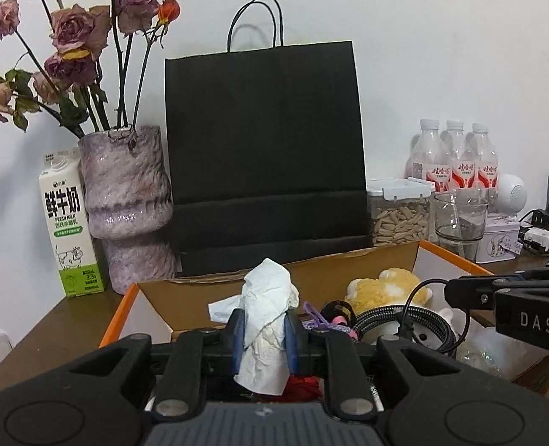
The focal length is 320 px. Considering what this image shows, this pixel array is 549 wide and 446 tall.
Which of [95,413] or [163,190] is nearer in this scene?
[95,413]

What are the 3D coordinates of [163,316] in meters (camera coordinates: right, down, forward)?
(-0.119, 0.100, 0.313)

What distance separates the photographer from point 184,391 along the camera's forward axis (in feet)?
0.202

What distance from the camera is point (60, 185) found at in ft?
1.313

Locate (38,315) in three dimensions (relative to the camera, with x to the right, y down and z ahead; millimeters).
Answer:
(-549, 209, 555)

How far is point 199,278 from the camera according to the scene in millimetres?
317

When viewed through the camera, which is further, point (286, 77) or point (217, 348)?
point (286, 77)

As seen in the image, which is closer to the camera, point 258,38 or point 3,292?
point 258,38

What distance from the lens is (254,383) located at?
131mm

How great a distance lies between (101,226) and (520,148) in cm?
82.6

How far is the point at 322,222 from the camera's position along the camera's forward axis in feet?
1.386

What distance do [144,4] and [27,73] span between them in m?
0.223

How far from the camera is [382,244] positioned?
17.32 inches

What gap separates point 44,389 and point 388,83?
58.4 cm

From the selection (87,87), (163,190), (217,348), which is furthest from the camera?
(163,190)

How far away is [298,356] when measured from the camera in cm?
9.3

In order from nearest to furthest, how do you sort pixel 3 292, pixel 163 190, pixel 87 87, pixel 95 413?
pixel 95 413 → pixel 87 87 → pixel 163 190 → pixel 3 292

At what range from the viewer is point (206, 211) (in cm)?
41.1

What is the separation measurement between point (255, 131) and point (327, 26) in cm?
25.9

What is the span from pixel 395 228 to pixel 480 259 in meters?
0.167

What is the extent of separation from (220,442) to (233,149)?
381mm

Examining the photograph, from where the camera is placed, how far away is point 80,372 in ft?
0.217

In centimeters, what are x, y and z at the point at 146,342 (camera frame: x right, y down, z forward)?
(-3.9, 3.6, 8.5)
